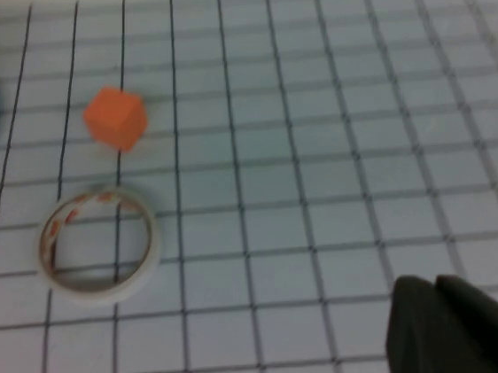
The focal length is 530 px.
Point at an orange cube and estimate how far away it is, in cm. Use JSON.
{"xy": [114, 116], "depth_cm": 45.1}
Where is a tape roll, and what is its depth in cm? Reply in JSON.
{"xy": [69, 208], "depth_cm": 43.1}
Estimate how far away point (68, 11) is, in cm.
58.1
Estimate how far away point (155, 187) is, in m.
0.45
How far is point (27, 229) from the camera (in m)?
0.43
